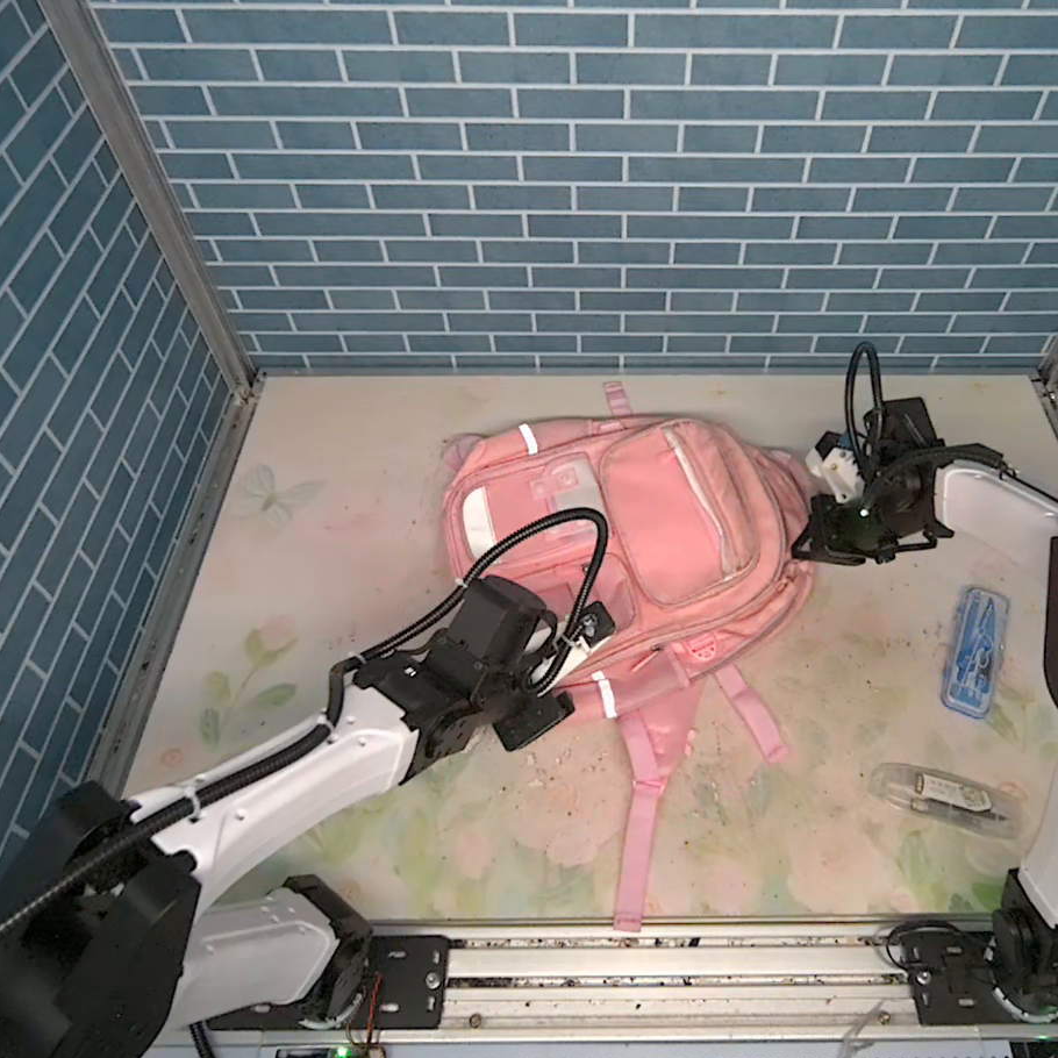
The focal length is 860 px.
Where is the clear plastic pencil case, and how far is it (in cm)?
(986, 808), 83.7 cm
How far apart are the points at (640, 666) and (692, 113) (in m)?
0.613
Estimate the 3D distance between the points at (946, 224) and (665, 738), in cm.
71.8
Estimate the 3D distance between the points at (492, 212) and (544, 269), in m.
0.107
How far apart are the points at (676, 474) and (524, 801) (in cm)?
38.5
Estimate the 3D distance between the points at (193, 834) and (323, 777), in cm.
8.6
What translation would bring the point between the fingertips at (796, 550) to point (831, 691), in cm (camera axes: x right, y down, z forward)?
2.6, 14.7, -5.7
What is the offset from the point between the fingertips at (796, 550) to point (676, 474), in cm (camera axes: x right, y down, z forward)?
-14.0, -8.8, -0.1
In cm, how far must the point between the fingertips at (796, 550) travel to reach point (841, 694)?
16.5
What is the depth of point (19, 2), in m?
0.813
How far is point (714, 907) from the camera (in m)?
0.799
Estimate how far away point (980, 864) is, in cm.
82.5
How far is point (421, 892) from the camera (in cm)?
80.7
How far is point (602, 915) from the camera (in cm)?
78.9
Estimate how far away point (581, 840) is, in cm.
83.5
